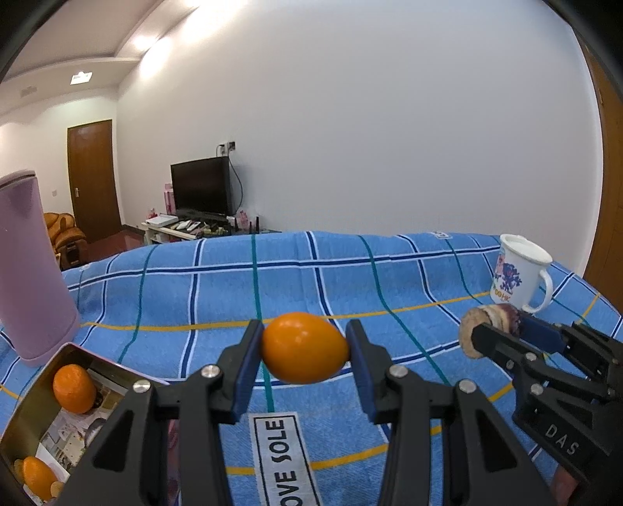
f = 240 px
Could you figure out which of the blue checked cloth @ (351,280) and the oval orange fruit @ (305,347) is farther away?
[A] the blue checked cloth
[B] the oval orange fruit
[A] the blue checked cloth
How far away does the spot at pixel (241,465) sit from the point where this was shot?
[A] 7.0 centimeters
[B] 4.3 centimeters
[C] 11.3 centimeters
[C] 11.3 centimeters
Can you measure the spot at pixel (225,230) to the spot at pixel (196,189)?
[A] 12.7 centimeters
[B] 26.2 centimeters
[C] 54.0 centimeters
[C] 54.0 centimeters
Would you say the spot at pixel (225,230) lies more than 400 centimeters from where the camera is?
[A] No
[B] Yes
[A] No
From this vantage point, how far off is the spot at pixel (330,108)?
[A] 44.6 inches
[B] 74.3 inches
[A] 44.6 inches
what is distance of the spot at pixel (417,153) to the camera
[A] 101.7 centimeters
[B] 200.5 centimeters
[A] 101.7 centimeters
